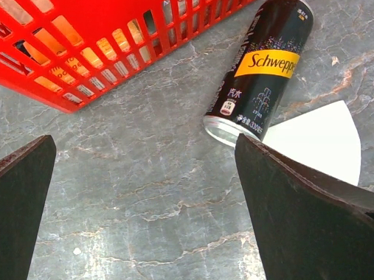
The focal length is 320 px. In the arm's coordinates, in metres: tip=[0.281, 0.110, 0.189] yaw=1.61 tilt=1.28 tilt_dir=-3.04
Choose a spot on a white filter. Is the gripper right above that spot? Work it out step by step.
White filter: at (317, 142)
Spot straight below the gripper: (182, 191)
Gap right in the picture ≈ 0.133 m
Gap up in the picture ≈ 0.042 m
Picture right, in the arm's axes = (cos(yaw), sin(yaw)) = (cos(1.61), sin(1.61)) = (-0.039, 0.999)
Picture up, in the arm's axes = (-sin(yaw), cos(yaw)) = (-0.999, -0.039)
Move = gap right × picture right + gap up × picture up = 0.133 × (-0.039, 0.999) + 0.042 × (-0.999, -0.039) = (-0.047, 0.131) m
Goal = tip + move = (0.281, 0.110) + (-0.047, 0.131) = (0.234, 0.241) m
Distance to move = √((-0.047)² + 0.131²) = 0.139 m
Lined up (within 0.02 m)? 0.139 ≥ 0.02, so no
